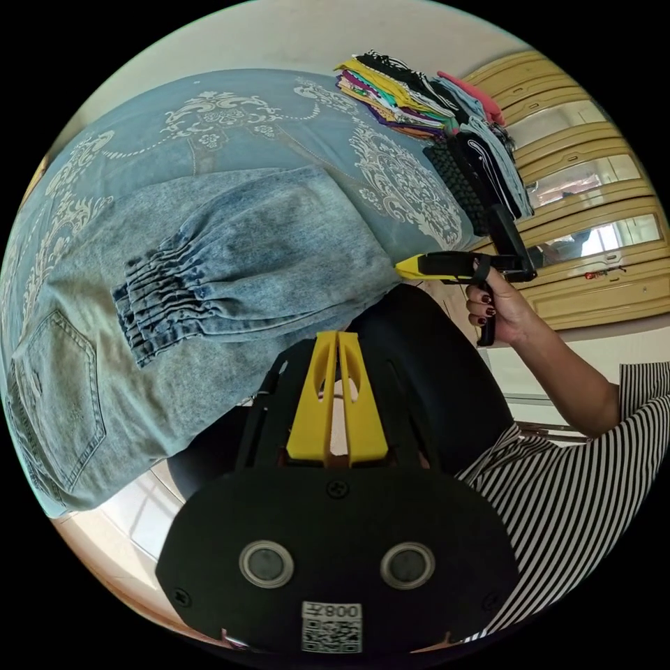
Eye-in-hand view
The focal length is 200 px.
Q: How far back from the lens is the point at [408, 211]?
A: 491 mm
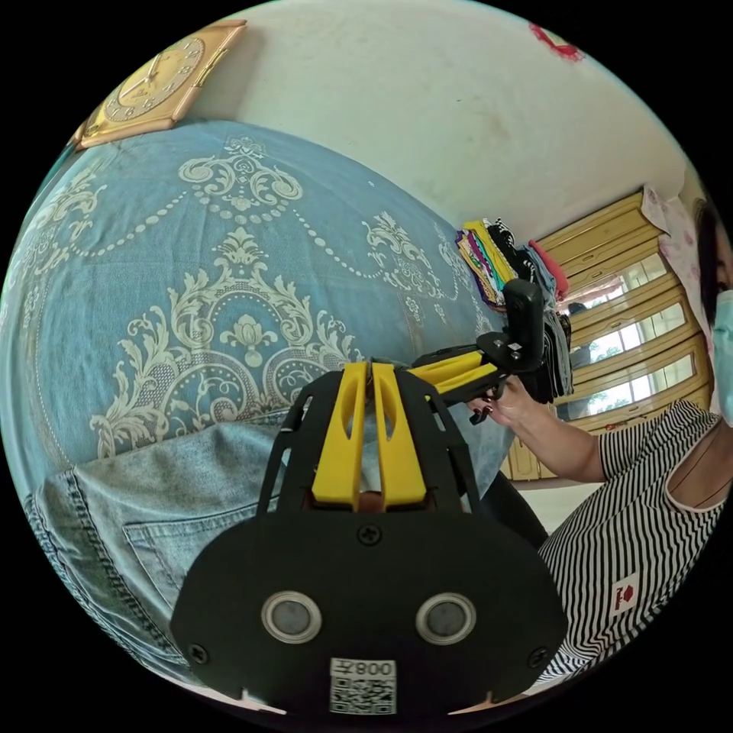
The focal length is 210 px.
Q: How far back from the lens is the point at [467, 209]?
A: 1145 mm
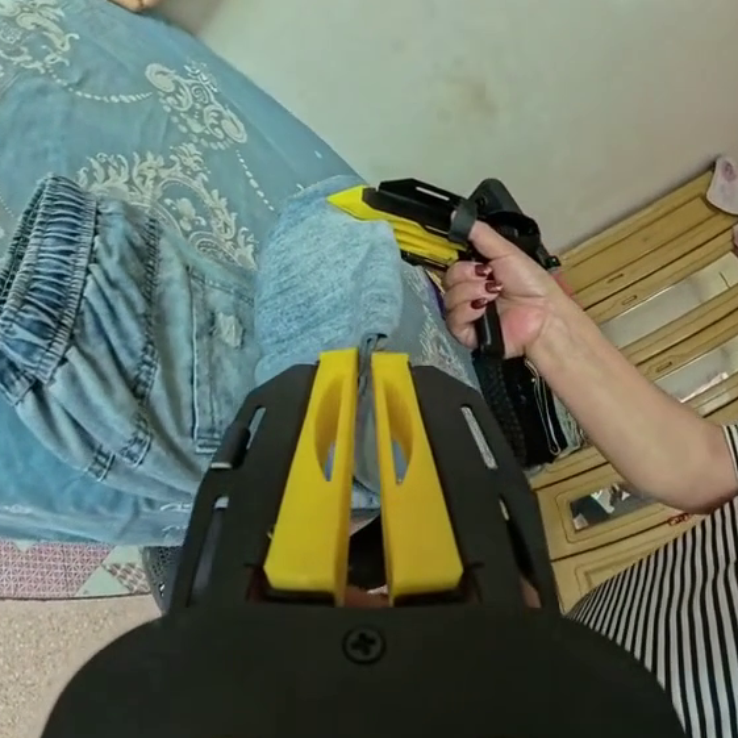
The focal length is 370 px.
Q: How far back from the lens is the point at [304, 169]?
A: 1078 mm
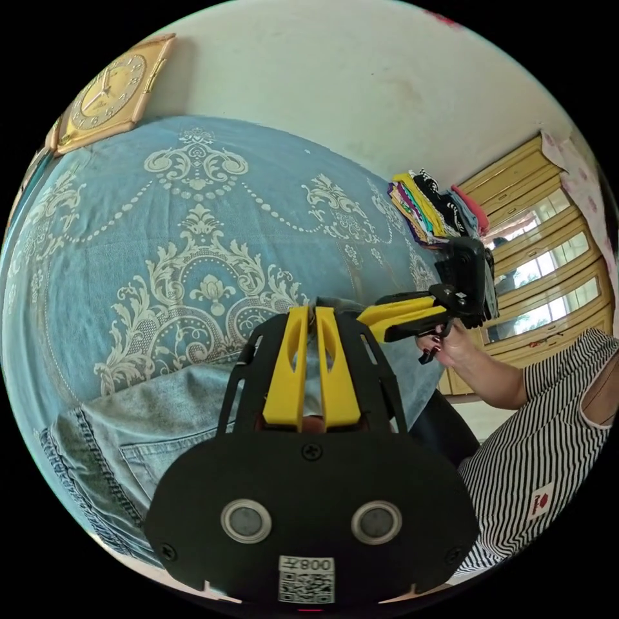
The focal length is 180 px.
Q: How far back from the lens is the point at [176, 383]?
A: 198 mm
